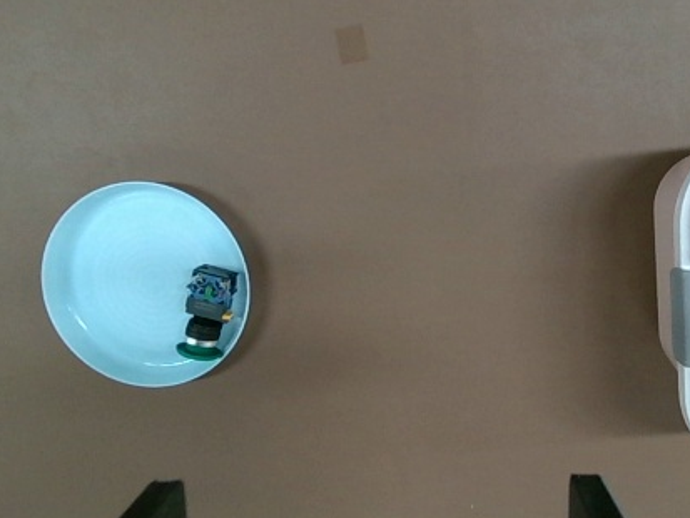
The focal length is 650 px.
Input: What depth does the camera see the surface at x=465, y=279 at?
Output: 56.5 cm
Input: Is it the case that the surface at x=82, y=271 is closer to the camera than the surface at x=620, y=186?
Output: nope
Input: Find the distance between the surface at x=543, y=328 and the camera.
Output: 56.2 cm
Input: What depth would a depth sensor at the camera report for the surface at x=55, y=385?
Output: 64.6 cm
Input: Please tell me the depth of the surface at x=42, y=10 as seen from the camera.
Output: 57.7 cm
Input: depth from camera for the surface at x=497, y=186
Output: 54.4 cm
